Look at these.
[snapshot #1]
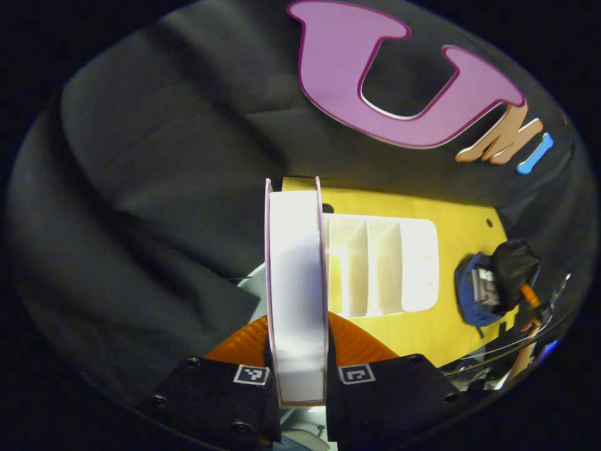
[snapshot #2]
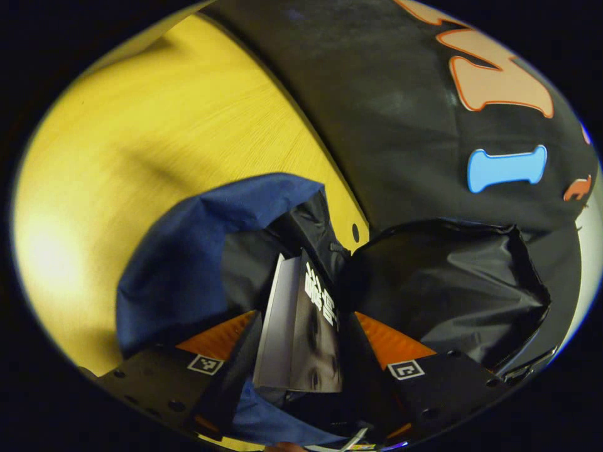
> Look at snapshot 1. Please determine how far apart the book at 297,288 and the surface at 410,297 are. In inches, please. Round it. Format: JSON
{"value_in": 15}
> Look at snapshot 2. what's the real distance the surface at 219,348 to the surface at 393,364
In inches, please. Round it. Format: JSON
{"value_in": 3}
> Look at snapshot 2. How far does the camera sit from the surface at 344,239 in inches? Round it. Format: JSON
{"value_in": 17}
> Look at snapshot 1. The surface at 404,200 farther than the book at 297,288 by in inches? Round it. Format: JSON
{"value_in": 22}
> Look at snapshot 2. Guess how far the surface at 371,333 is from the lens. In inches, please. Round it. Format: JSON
{"value_in": 4}
